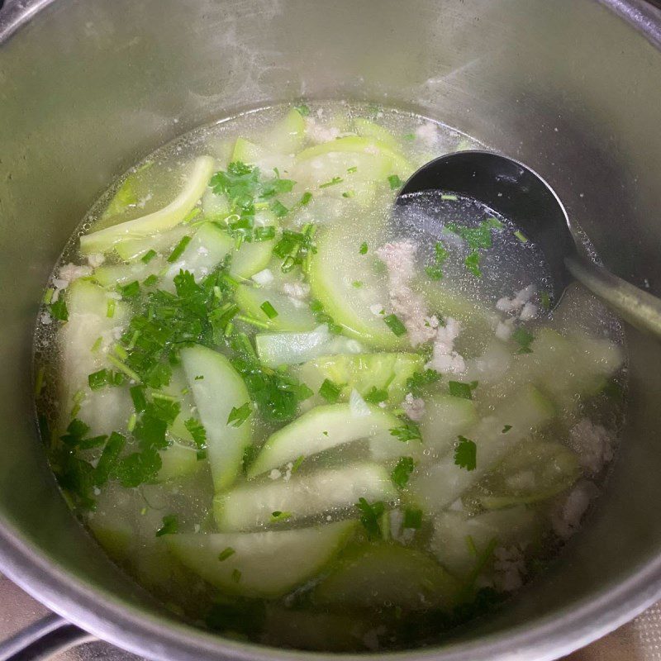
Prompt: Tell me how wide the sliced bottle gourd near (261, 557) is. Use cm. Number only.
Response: 2.3

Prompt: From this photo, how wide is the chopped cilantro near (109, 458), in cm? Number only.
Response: 0.6

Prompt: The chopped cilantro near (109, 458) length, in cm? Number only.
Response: 2.1

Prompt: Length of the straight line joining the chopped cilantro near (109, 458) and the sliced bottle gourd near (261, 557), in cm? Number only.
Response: 6.8

